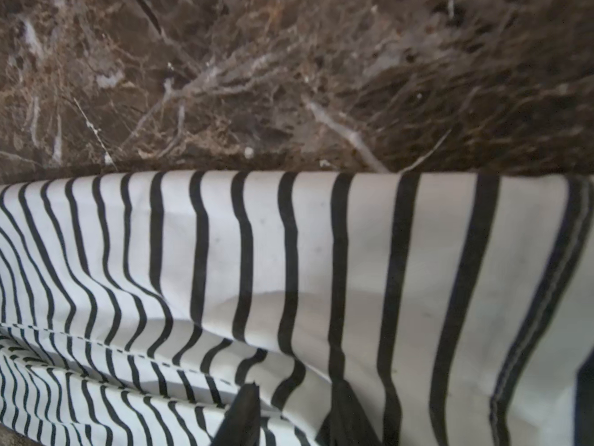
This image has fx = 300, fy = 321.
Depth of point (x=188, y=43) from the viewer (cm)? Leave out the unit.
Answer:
10.6
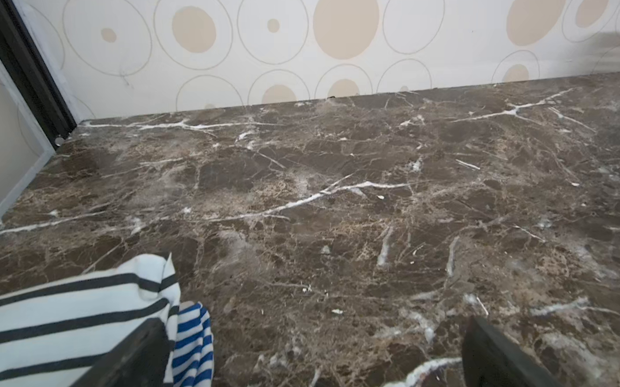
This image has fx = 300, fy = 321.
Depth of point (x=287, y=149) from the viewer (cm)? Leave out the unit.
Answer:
35.5
